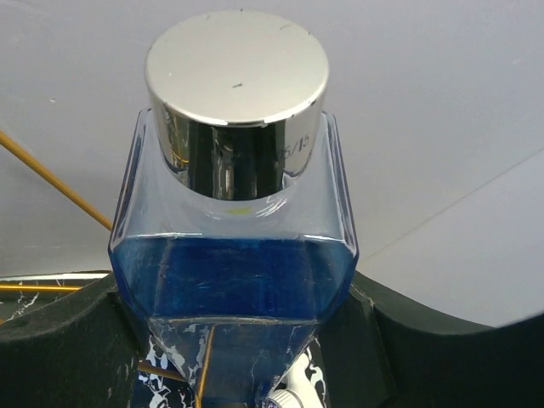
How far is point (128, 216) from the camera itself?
8.0 cm

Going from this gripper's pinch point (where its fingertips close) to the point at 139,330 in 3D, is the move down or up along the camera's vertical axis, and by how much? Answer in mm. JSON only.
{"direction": "down", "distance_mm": 19}

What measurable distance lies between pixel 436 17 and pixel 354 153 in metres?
0.116

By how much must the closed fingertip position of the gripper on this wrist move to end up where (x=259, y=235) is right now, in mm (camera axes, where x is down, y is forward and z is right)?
(-14, -71, 12)

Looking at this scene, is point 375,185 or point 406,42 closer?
point 406,42

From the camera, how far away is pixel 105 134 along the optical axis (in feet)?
0.712

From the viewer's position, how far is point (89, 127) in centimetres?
20.8

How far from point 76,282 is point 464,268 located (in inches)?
15.17

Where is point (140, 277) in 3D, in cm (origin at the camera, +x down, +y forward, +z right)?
(1.6, 7.8, -2.9)

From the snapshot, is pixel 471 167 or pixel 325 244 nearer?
pixel 325 244

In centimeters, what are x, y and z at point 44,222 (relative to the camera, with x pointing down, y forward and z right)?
(1.4, 25.9, -16.9)

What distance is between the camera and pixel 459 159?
1.141ft

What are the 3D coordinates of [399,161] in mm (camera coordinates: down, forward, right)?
(-37, 334, 111)

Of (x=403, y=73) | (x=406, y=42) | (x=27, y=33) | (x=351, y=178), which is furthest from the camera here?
(x=351, y=178)

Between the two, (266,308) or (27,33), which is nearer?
(266,308)

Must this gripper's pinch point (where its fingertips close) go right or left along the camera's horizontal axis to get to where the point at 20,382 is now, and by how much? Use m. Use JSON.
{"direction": "left", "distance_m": 0.024}

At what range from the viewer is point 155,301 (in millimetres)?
80

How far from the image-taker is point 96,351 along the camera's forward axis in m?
0.082

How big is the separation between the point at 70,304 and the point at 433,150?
1.039 feet

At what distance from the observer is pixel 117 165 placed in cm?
24.0

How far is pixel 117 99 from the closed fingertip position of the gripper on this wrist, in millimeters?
119

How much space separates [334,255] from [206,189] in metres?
0.031

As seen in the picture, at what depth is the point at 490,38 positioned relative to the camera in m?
0.241

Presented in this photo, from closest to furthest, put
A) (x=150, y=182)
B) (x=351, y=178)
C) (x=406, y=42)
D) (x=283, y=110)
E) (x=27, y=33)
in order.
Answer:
(x=283, y=110)
(x=150, y=182)
(x=27, y=33)
(x=406, y=42)
(x=351, y=178)

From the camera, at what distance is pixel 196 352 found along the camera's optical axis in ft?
0.333

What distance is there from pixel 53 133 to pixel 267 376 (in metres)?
0.178

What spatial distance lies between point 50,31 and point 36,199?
0.413 ft
